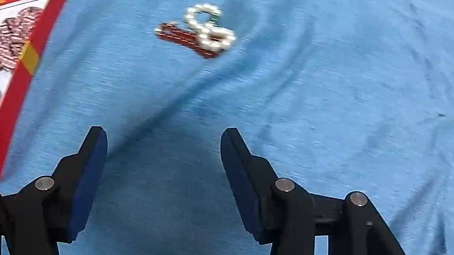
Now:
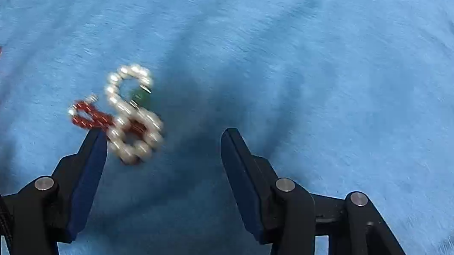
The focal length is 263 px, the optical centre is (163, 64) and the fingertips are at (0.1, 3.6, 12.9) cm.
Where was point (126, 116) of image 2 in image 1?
[203, 32]
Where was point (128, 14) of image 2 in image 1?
out of view
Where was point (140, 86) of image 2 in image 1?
[212, 15]
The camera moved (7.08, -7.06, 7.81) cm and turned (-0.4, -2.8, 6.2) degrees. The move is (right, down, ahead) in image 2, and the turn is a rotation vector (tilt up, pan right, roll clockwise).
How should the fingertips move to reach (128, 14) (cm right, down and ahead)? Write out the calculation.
Same point in image 1: out of view, so can't triangulate
Estimated depth: about 22.5 cm
Right of the camera: about -3.1 cm
Down from the camera: about -4.4 cm
From the fingertips = (right, down, depth) - fingertips = (-3.1, -4.4, 22.5) - (0.1, 3.6, 12.9) = (-3.2, -8.0, 9.6) cm
Would closing now pinch that exact spot? no
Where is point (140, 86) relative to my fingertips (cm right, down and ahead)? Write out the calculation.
Same point in image 1: (212, 15)
Lens distortion: small
Corrected for the turn = (212, 15) rotated by (0.4, 2.8, -6.2) degrees = (220, 7)
Shift in x = 220 - 140 = 80 px
Pixels from centre = 220 - 163 = 57 px
Depth = (focal length * move right - pixels from centre * move ahead) / shift = (263 * 7.08 - 57 * 7.81) / 80 = (1862.04 - 445.17) / 80 = 1416.87 / 80 = 17.7 cm
Right of the camera = (x - centre x) * depth / focal length = (140 - 163) * 17.7 / 263 = -1.5 cm
Down from the camera = (y - centre y) * depth / focal length = (86 - 64) * 17.7 / 263 = 1.5 cm
From the fingertips = (right, down, depth) - fingertips = (-1.5, 1.5, 17.7) - (0.1, 3.6, 12.9) = (-1.6, -2.1, 4.8) cm
Would closing now pinch that exact spot? no
